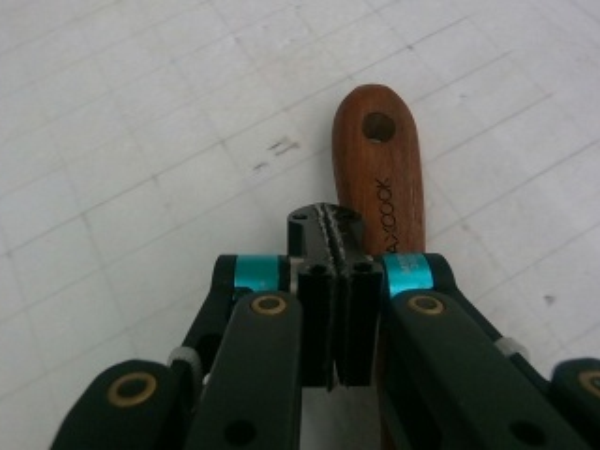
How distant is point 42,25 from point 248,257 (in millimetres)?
141

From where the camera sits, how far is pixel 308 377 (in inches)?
2.89

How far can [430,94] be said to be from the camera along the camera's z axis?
13.0 centimetres

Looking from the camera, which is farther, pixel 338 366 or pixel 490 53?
pixel 490 53

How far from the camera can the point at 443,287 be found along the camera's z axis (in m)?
0.073

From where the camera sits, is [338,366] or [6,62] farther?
[6,62]

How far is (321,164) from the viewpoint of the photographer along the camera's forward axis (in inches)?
4.84

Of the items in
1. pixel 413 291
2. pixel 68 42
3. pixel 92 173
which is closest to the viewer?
pixel 413 291

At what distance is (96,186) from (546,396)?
123 mm

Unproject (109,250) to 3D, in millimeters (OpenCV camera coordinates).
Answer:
(-55, 7, 116)

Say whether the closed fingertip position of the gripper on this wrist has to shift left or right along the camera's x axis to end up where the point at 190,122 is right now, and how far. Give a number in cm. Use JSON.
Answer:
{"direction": "left", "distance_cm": 3.9}

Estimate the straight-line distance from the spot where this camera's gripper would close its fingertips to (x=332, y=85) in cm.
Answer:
5.6

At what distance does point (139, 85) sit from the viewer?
0.137 metres

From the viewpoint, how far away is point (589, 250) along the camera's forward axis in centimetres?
11.0

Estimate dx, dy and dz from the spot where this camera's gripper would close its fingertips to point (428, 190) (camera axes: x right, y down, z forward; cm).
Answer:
(3.4, -1.6, 0.6)

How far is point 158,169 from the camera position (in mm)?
125

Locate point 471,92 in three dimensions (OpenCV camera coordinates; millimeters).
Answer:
(54, -41, 130)

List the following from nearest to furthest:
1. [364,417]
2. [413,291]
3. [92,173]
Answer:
[413,291]
[364,417]
[92,173]

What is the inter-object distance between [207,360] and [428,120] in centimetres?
9.8

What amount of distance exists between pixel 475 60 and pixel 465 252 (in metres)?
0.066

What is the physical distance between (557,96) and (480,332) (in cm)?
10.2

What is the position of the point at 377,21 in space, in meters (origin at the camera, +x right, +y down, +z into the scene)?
(0.027, -0.071, 0.142)

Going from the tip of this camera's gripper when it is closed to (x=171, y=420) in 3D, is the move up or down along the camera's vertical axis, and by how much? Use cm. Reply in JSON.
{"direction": "down", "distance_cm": 1.8}

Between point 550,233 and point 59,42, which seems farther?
point 59,42

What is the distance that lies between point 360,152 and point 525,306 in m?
0.057

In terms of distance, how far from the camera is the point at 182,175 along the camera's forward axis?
12.3 centimetres

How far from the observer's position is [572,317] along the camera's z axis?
0.343ft
